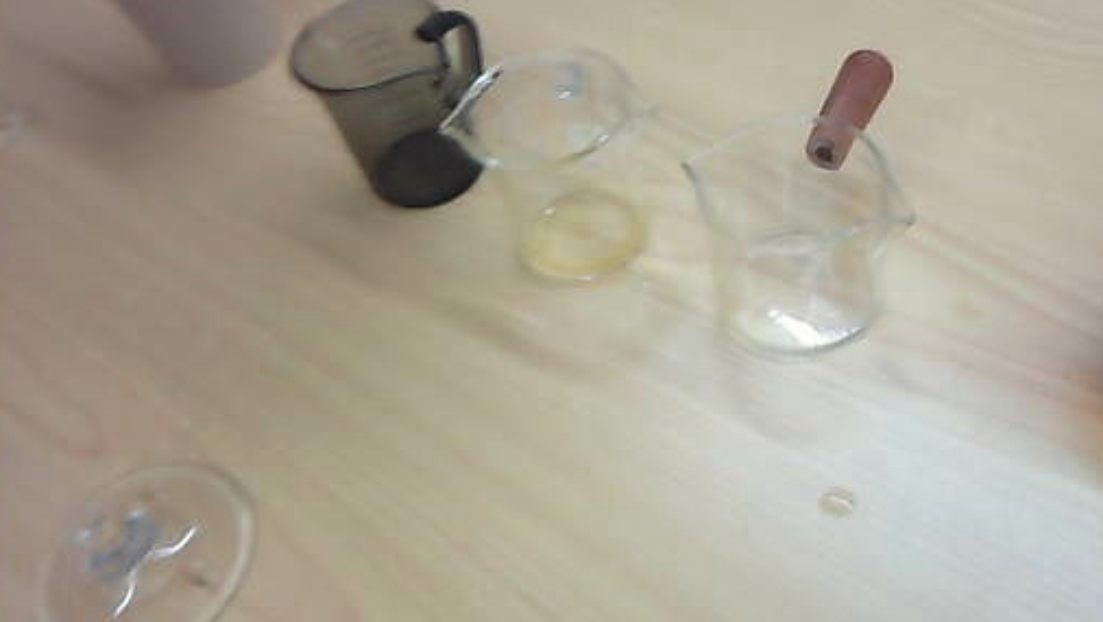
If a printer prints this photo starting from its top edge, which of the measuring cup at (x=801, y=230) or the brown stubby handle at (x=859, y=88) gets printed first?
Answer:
the brown stubby handle
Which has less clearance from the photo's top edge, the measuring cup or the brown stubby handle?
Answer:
the brown stubby handle
